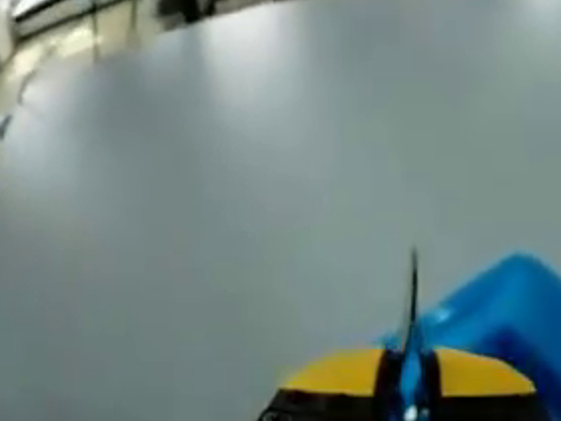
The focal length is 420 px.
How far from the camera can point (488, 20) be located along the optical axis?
47.3cm

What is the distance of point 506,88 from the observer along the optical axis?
0.350 m

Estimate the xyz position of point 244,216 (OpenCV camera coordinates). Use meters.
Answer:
(-0.025, 0.005, 0.294)

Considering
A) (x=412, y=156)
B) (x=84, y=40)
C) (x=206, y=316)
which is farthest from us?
(x=84, y=40)

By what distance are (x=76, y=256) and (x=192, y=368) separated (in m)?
0.136

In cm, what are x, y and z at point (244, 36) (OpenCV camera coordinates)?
(-5.6, -22.3, 52.9)

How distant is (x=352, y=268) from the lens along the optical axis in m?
0.247

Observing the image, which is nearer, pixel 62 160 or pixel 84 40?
pixel 62 160

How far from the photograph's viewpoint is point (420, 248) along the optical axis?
0.806 feet

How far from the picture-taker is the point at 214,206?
12.06 inches

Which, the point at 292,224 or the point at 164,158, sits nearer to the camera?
the point at 292,224

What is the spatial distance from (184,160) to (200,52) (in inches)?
8.88

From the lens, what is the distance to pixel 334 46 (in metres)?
0.466

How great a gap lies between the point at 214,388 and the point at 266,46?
0.404 m

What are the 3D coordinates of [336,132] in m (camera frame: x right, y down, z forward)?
(0.046, -0.064, 0.344)

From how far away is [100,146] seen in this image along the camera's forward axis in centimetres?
39.5

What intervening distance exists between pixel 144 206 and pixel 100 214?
4.1 centimetres

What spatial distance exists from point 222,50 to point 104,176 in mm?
242

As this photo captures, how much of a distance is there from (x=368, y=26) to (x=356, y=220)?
333 mm

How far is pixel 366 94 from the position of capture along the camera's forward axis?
378 millimetres

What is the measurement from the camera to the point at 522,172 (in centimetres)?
27.0

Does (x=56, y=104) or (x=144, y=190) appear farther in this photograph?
(x=56, y=104)

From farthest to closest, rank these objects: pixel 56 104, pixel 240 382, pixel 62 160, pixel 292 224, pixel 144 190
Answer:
pixel 56 104 → pixel 62 160 → pixel 144 190 → pixel 292 224 → pixel 240 382
